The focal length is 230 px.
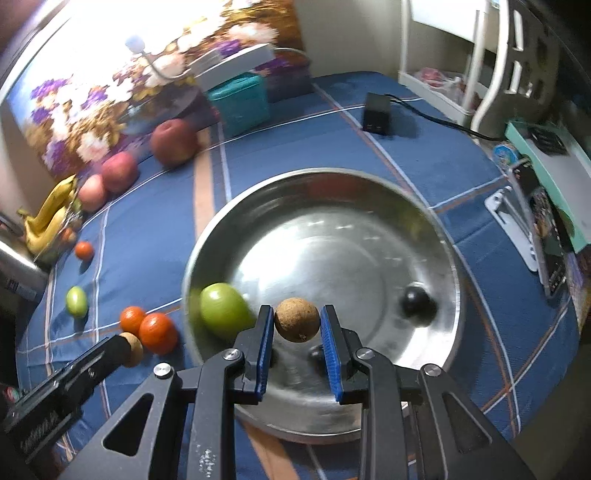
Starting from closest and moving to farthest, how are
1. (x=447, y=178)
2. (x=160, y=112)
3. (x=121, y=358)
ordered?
1. (x=121, y=358)
2. (x=447, y=178)
3. (x=160, y=112)

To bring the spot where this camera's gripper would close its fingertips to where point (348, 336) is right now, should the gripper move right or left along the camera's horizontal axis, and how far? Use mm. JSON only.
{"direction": "right", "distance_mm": 23}

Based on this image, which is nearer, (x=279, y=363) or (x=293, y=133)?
(x=279, y=363)

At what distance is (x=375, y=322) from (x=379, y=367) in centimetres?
11.3

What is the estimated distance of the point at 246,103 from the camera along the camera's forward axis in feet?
0.89

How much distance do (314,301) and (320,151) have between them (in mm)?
188

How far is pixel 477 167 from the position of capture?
22.7 cm

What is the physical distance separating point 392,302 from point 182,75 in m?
0.39

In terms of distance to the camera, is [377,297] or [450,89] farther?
[450,89]

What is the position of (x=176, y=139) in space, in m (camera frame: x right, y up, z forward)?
(-0.171, 0.167, 0.265)

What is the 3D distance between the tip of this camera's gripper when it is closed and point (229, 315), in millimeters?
61

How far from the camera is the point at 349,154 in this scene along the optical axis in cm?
25.9

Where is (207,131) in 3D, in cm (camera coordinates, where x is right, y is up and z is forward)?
(-15.5, 22.0, 34.1)

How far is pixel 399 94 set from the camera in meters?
0.33

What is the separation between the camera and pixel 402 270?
188 mm

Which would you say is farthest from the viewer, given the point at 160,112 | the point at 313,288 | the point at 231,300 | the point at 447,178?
the point at 160,112

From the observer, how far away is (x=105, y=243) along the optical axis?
0.27 m

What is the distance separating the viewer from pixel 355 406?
0.458ft

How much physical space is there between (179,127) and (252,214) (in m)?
0.20

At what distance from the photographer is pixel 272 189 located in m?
0.22

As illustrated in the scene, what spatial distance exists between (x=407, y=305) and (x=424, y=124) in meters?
0.29

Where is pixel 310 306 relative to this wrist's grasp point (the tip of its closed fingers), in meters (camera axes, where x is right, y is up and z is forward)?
(0.008, 0.007, -0.007)

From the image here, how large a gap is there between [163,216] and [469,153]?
0.45 m

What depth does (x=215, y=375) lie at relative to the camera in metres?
0.07

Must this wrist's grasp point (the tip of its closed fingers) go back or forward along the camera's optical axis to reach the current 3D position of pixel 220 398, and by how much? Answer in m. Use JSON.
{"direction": "back", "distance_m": 0.073}

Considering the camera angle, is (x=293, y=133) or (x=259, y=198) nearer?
(x=259, y=198)

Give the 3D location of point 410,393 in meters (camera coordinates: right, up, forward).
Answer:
(0.041, -0.050, 0.062)
